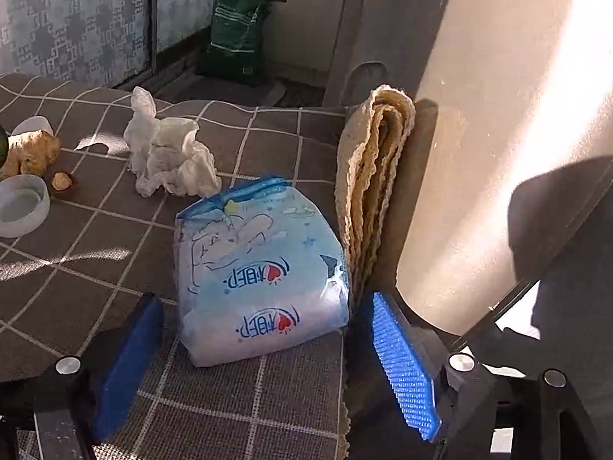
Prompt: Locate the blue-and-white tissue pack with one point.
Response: (259,267)

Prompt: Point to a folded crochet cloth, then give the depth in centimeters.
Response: (370,181), 15cm

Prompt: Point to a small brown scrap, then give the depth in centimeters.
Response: (63,181), 17cm

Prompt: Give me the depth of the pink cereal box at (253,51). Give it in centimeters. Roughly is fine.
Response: not in frame

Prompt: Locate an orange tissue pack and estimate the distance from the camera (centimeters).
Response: not in the image

